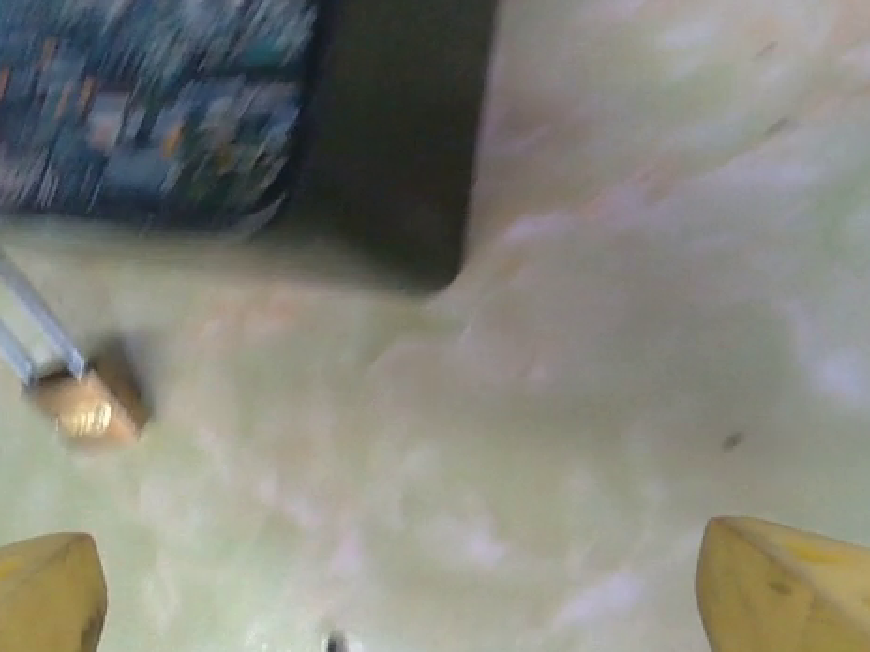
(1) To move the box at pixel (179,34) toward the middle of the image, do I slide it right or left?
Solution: Right.
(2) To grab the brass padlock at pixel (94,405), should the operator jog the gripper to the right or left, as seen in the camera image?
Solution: Left.
